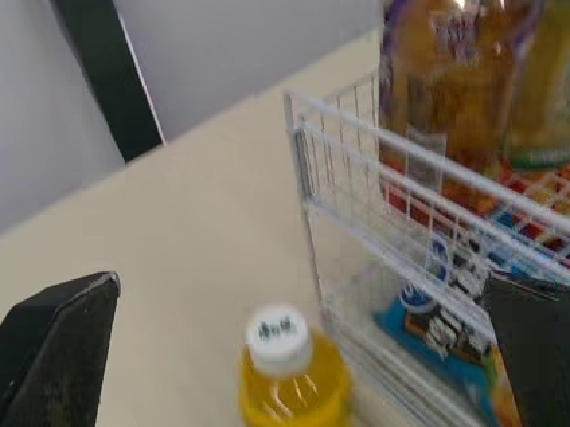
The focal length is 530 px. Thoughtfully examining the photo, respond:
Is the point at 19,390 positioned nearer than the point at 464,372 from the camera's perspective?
Yes

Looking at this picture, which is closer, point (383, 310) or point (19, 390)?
point (19, 390)

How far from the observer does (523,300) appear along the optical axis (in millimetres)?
91

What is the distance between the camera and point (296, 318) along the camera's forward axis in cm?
23.8

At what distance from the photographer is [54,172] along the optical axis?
733 mm

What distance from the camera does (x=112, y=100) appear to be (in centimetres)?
70.5

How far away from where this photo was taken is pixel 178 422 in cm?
37.2

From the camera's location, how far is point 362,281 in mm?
423

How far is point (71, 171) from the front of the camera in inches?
29.46

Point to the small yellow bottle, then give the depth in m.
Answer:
(296, 406), 0.246 m

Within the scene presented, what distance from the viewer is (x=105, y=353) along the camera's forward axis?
9.3 cm

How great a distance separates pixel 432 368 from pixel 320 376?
0.12 m

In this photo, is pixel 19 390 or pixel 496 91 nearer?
pixel 19 390

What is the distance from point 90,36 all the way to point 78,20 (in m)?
0.02

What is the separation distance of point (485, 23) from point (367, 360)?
0.24 metres

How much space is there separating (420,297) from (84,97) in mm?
563

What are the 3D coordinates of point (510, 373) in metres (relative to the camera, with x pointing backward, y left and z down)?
(-0.095, -0.040, 0.029)

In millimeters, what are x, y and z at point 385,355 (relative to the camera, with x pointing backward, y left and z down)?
(-360, -68, 97)
